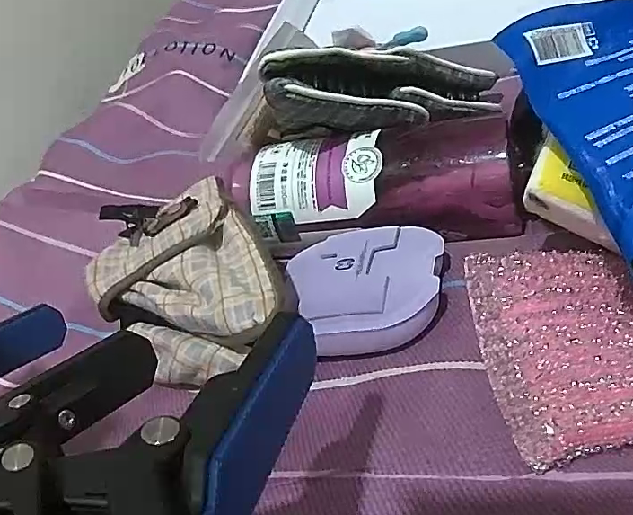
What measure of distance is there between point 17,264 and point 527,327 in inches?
10.90

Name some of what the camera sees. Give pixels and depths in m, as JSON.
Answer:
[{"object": "pink sparkly sponge", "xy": [573, 349], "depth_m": 0.137}, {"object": "lilac case", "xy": [375, 286], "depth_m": 0.184}, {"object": "purple bottle", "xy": [383, 182], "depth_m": 0.227}]

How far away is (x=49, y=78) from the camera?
0.568 metres

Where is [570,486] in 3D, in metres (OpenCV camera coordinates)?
(0.060, 0.061, 0.122)

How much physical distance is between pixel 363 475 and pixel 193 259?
0.307ft

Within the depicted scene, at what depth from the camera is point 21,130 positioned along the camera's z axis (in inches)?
21.41

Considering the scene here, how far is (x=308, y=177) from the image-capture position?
24.1cm

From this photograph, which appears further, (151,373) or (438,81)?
(438,81)

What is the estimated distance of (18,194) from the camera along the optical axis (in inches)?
12.83

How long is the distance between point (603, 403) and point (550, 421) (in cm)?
1.5

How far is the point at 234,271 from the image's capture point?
0.186 m

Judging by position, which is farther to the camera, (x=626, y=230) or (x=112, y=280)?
(x=112, y=280)

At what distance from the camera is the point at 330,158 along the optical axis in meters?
0.239

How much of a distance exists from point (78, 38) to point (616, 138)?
635 millimetres

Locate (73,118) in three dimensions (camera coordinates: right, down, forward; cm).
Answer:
(-30.3, -14.8, 60.6)

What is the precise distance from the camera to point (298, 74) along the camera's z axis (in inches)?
8.97

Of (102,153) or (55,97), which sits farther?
(55,97)

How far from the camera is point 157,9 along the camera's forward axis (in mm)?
703
